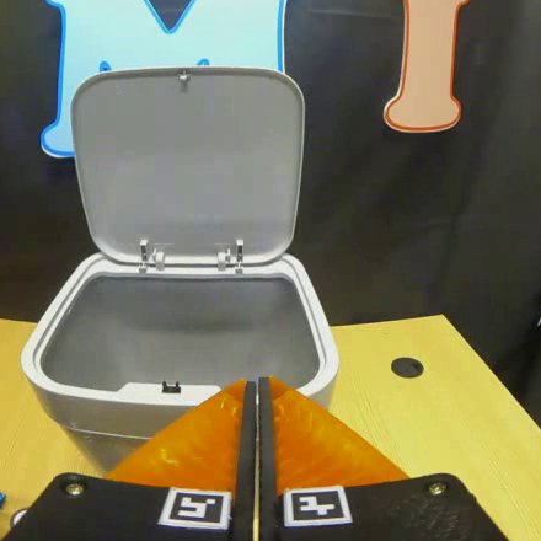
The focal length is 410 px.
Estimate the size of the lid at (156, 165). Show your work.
Physical size: about 15.9 cm
Edge pixels: (76, 165), (300, 165)
Size in pixels = 300 - 76 = 224 px
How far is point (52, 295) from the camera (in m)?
0.55
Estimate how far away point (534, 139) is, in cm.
47.5
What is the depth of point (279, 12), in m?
0.38
